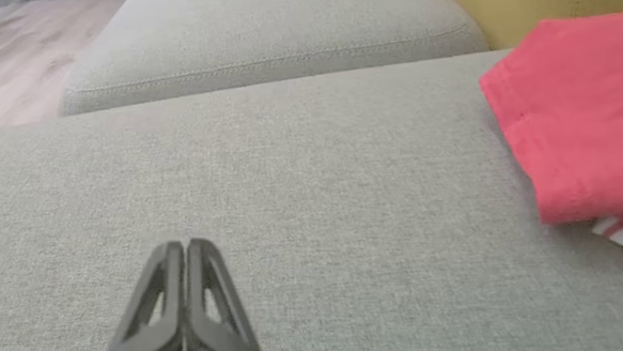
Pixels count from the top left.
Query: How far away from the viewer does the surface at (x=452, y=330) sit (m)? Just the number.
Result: 0.209
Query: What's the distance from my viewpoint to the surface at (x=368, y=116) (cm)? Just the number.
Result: 36.5
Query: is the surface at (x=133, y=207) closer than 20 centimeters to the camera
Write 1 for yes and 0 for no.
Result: 0
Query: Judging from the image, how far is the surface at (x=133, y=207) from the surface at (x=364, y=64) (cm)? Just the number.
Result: 44.2
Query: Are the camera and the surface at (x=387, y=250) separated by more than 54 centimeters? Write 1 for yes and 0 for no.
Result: 0
